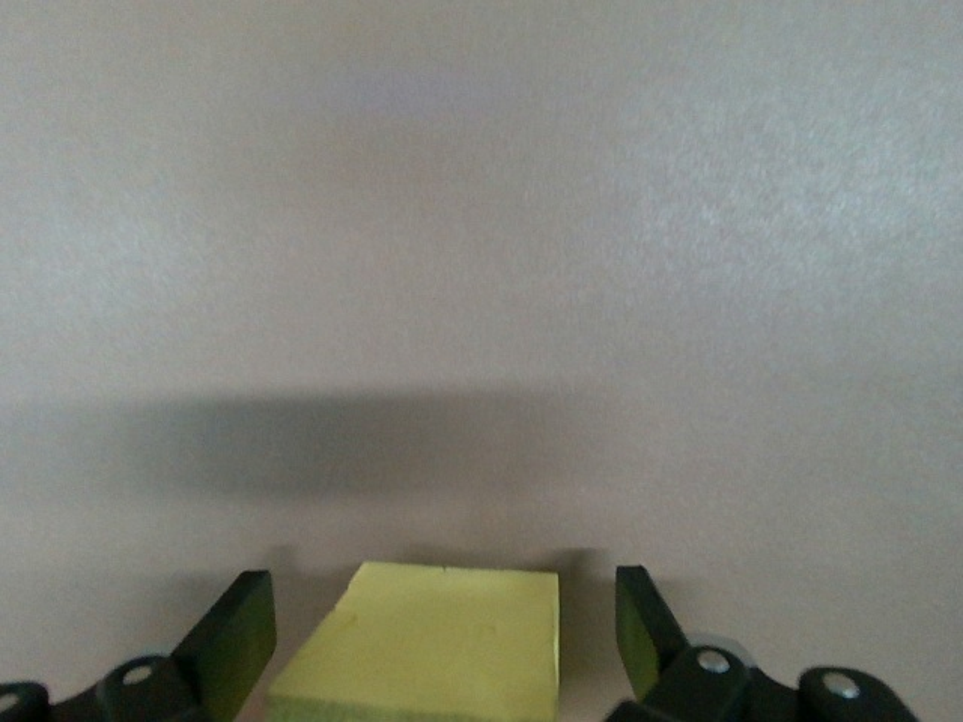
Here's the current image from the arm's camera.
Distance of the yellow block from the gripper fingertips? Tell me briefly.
I estimate 0.031 meters.
